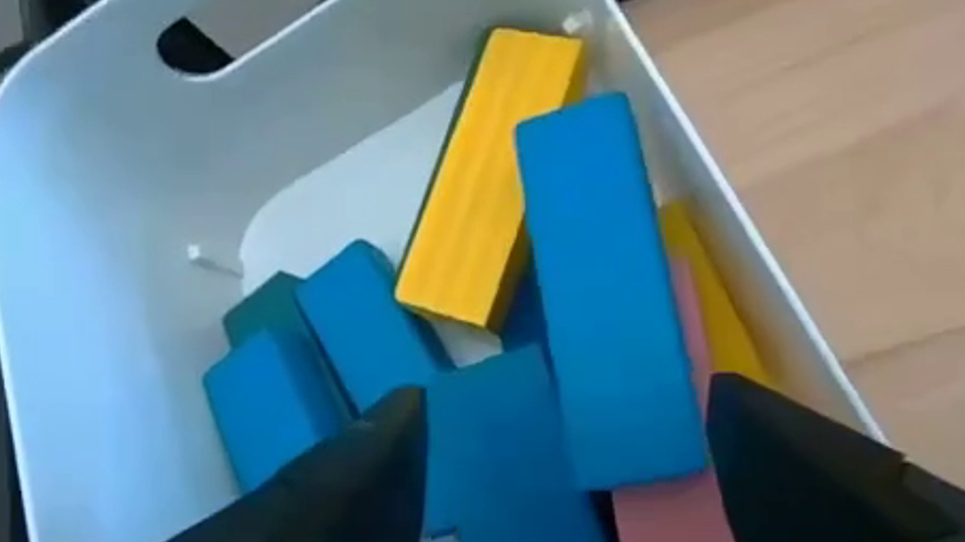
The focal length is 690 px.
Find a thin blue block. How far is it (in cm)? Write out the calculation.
Pixel: (618, 351)
Opposite edges: (567, 107), (644, 481)
Size in the image = √((644 − 567)² + (481 − 107)²) = 382 px
True size ≈ 7.6 cm
Distance = focal length × true size / size in the image = 690 × 7.6 / 382 = 13.7 cm
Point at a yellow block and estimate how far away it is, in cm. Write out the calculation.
Pixel: (466, 261)
Opposite edges: (446, 316), (544, 34)
Size in the image = √((544 − 446)² + (316 − 34)²) = 299 px
True size ≈ 7.2 cm
Distance = focal length × true size / size in the image = 690 × 7.2 / 299 = 16.6 cm
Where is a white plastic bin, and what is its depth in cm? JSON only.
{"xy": [133, 156], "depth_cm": 18.0}
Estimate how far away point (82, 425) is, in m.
0.142
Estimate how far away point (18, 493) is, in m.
0.209
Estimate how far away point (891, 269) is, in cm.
16.2
